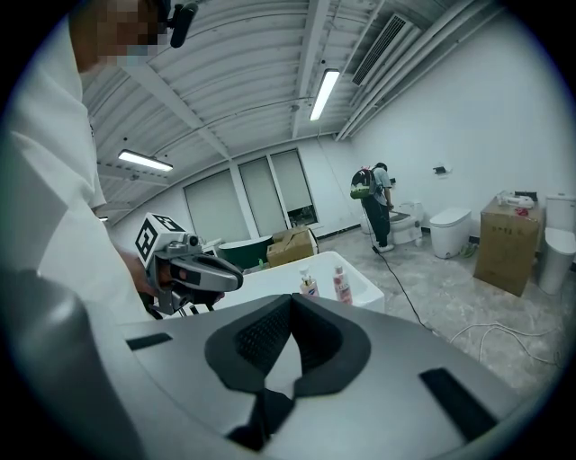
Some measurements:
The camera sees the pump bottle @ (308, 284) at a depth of 1.6ft.
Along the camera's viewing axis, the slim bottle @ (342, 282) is 1.6ft out.
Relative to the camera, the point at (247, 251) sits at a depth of 9.1ft.
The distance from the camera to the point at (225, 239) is 11.4ft.
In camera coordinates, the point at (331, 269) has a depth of 3.5ft.
